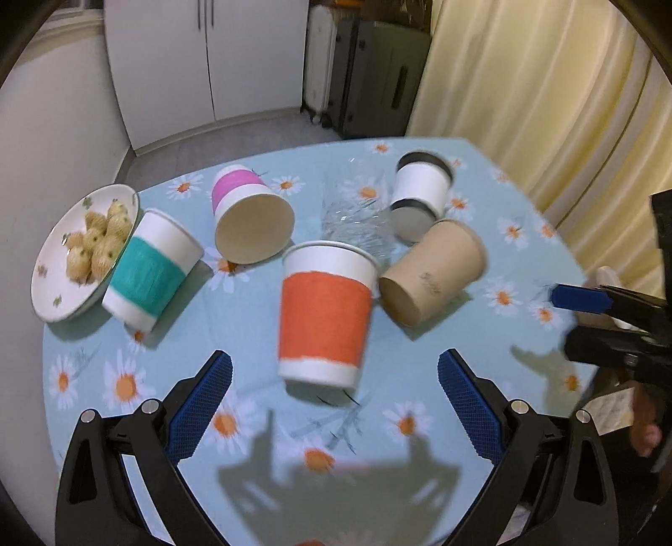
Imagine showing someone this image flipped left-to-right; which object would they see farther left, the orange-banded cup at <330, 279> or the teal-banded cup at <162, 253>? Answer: the orange-banded cup
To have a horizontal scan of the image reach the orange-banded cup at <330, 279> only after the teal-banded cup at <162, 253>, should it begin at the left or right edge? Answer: left
